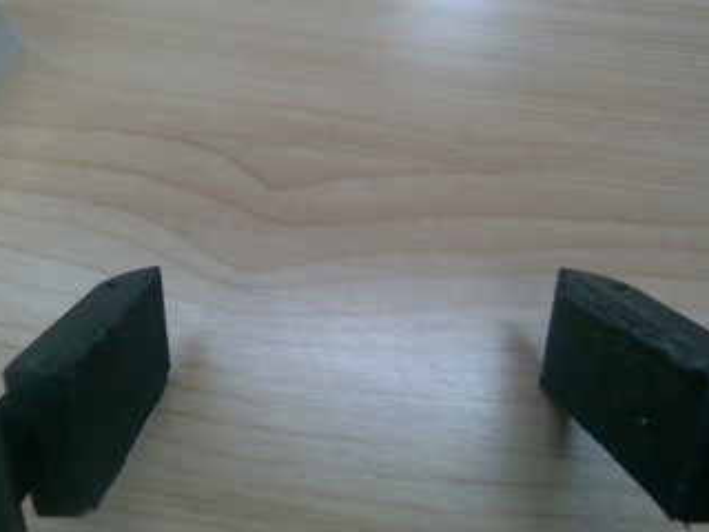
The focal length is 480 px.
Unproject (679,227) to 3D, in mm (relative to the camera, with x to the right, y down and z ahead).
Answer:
(81, -10, 127)

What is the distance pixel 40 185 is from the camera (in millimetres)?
124

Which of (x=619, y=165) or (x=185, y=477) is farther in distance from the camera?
(x=619, y=165)

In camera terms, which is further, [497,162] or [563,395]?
[497,162]

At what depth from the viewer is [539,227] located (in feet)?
0.413

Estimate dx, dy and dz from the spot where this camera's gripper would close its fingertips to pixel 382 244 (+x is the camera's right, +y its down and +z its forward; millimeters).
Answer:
(7, -12, 9)

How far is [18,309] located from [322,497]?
8.3 centimetres

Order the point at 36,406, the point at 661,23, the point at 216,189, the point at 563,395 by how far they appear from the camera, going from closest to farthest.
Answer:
the point at 36,406 → the point at 563,395 → the point at 216,189 → the point at 661,23

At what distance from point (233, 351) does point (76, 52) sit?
0.379 ft

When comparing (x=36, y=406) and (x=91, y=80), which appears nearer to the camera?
(x=36, y=406)

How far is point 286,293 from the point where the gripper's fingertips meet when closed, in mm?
15

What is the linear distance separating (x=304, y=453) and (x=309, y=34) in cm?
12.7

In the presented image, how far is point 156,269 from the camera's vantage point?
0.280 feet

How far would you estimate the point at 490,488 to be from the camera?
9.8 cm

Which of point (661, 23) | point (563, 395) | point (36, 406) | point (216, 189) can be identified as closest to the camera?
point (36, 406)

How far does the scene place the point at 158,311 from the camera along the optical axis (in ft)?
0.275

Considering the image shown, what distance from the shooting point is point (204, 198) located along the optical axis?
12.5cm

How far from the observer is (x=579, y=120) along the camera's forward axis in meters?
0.142

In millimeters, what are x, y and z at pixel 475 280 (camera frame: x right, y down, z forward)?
(29, 3, 118)

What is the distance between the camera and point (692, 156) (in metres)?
0.138

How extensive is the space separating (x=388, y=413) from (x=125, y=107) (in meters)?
0.115

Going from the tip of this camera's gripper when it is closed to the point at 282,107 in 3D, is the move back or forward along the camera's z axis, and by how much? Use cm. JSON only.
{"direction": "forward", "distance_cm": 2.8}

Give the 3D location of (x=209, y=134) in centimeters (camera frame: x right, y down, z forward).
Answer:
(-4.2, -3.8, 13.5)

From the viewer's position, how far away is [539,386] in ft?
0.353

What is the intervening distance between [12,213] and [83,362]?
8.5 centimetres

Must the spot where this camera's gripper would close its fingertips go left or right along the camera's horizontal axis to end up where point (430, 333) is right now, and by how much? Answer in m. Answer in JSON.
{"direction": "right", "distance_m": 0.018}
